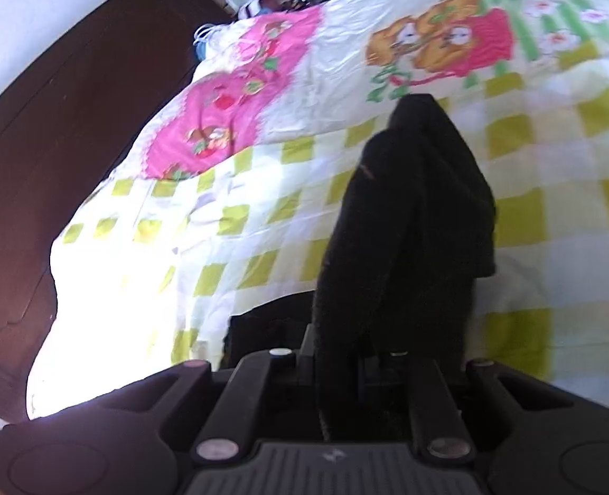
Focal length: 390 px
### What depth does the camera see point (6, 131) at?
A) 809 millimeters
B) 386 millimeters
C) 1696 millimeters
A

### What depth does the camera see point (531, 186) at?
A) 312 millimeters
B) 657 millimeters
A

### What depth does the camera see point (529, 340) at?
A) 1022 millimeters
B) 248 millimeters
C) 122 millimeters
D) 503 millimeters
B

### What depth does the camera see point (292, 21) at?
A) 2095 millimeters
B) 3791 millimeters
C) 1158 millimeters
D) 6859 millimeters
C

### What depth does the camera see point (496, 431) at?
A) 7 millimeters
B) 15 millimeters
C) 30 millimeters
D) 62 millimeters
D

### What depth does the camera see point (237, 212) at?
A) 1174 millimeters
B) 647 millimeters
B

